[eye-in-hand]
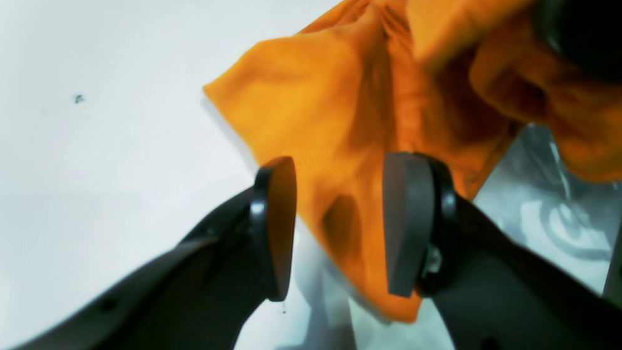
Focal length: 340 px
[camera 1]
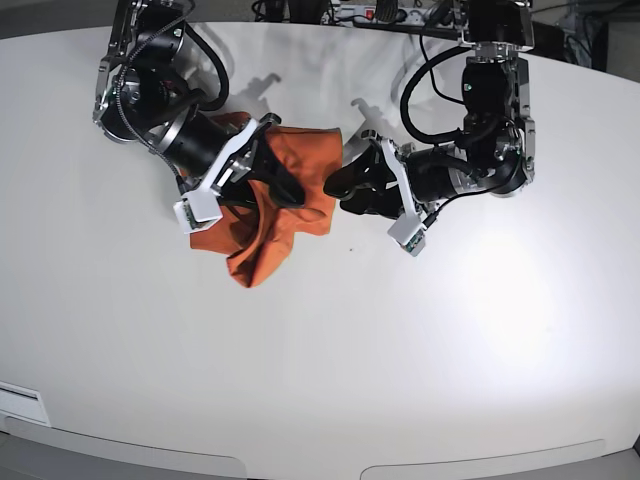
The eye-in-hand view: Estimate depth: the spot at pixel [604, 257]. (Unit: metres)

0.218 metres

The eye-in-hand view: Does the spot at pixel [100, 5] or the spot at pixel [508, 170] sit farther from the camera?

the spot at pixel [508, 170]

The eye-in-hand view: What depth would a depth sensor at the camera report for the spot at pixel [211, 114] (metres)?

0.155 metres

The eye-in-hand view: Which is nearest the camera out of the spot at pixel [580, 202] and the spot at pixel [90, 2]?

the spot at pixel [90, 2]

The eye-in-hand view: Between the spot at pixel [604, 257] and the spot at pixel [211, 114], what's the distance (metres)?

0.272 metres

